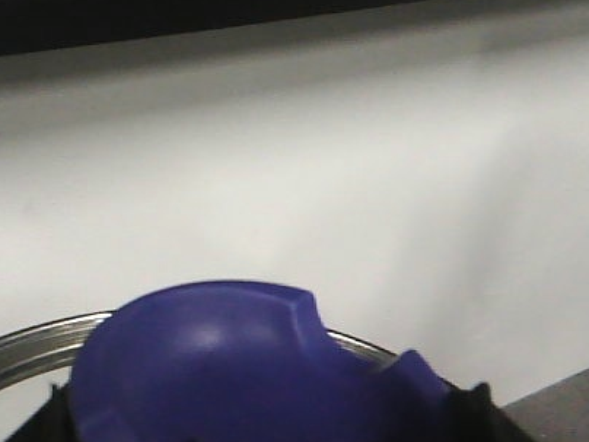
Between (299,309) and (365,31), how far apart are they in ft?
0.765

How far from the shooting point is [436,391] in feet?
0.376

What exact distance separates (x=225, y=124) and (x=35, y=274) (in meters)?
0.103

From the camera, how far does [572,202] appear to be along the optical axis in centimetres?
46.5

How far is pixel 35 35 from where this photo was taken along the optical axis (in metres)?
0.207

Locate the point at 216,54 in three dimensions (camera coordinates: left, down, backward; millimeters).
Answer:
(33, -70, -303)

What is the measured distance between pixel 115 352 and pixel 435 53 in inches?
11.29

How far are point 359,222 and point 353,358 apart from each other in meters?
0.255

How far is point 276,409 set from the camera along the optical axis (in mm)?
120

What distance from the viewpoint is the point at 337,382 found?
124mm

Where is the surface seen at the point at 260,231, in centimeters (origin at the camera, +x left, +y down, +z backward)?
(1.7, 0.5, -35.0)

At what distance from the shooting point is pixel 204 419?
11.5 centimetres

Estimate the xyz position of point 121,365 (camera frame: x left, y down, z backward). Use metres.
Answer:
(0.028, 0.023, -0.114)

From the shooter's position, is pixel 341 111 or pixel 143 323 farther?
pixel 341 111

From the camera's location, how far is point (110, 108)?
28.8 centimetres

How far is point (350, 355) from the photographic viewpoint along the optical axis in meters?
0.129

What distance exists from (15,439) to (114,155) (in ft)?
0.714

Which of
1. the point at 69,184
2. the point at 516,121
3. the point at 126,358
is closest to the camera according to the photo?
the point at 126,358

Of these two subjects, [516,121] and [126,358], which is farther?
[516,121]

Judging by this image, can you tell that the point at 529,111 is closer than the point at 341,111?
No

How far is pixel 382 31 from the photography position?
0.343 metres

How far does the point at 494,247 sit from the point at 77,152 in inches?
10.46

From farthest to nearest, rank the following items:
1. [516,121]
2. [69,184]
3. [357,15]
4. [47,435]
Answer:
[516,121] > [357,15] > [69,184] > [47,435]
